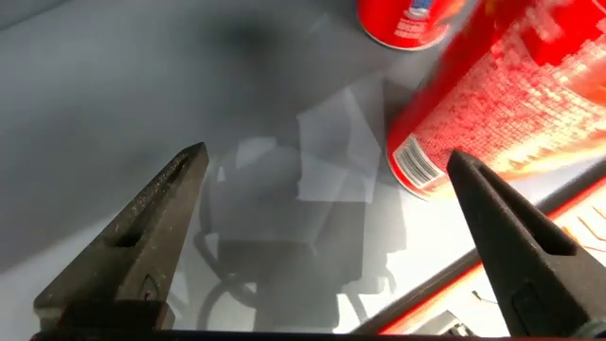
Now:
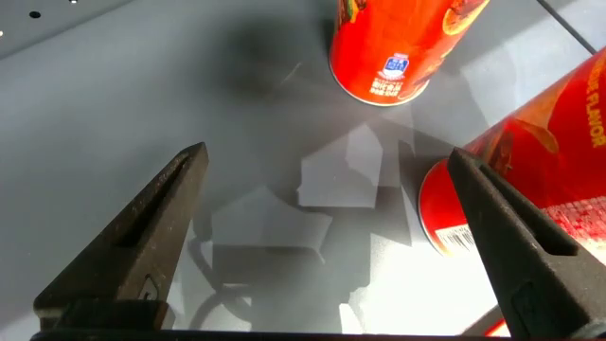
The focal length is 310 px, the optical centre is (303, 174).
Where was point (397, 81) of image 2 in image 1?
[421, 21]
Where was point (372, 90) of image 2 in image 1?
[397, 32]
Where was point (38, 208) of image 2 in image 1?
[95, 137]
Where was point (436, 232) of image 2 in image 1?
hidden
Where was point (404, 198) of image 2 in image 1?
hidden
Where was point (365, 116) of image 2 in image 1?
[388, 60]
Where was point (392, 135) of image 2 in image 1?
[413, 78]
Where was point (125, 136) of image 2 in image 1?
[170, 75]
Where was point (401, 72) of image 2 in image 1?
[425, 10]
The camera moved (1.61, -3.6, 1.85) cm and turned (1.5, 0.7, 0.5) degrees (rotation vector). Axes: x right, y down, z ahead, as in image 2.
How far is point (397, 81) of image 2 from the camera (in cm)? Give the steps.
Match in image 1: (421, 21)
Lens distortion: small
Corrected for the turn = (421, 21) rotated by (-1.5, -0.7, -0.5) degrees = (414, 31)
Parallax in y = 31 - 81 = -50 px
Pixels from centre = 31 - 174 = -143 px
Depth = (focal length · move down - pixels from centre · move ahead) / parallax = (310 · (-3.6) - (-143) · 1.85) / (-50) = (-1116 - (-264.55)) / (-50) = -851.45 / (-50) = 17.0 cm
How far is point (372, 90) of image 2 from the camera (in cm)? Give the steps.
Match in image 1: (397, 32)
Lens distortion: small
Corrected for the turn = (397, 32) rotated by (-1.5, -0.7, -0.5) degrees = (391, 41)
Parallax in y = 41 - 90 = -49 px
Pixels from centre = 41 - 174 = -133 px
Depth = (focal length · move down - pixels from centre · move ahead) / parallax = (310 · (-3.6) - (-133) · 1.85) / (-49) = (-1116 - (-246.05)) / (-49) = -869.95 / (-49) = 17.8 cm
